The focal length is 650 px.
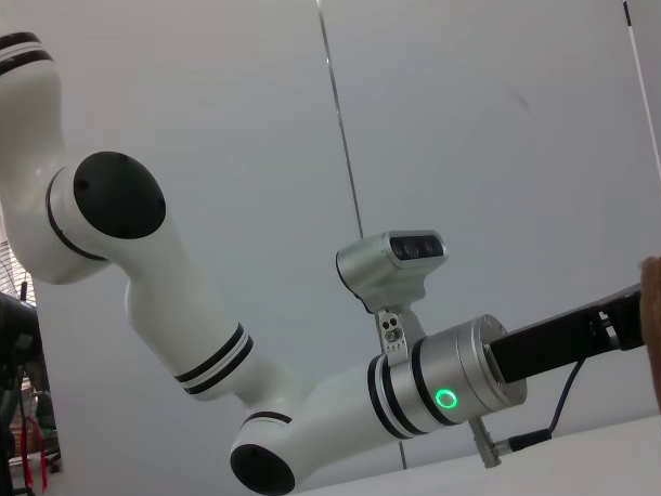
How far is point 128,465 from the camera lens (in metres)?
0.768

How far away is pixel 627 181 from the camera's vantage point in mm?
852

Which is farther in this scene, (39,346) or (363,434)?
(39,346)

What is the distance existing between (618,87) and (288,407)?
2.085ft

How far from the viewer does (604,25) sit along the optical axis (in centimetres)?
86.1

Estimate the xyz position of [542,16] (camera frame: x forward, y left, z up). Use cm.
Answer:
(85.5, -27.3, 29.9)

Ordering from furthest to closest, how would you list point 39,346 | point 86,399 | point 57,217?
1. point 39,346
2. point 86,399
3. point 57,217

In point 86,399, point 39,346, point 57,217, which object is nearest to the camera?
point 57,217

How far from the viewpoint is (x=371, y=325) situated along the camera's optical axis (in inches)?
31.92

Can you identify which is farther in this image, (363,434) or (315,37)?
(315,37)

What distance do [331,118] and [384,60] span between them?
101 millimetres

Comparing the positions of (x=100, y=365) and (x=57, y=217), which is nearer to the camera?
(x=57, y=217)

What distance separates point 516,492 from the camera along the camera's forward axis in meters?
0.655

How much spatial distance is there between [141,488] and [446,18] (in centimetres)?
68.4

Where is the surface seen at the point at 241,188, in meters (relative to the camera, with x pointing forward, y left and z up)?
(0.808, 0.110, 0.073)

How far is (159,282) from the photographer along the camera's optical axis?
0.453 m

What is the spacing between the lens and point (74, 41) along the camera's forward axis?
2.626 ft

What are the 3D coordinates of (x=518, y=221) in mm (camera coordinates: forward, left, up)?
(836, -239, 34)

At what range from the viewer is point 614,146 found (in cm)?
85.3

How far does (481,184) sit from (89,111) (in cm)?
49.0

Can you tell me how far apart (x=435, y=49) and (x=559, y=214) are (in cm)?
26.5

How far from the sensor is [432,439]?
804mm
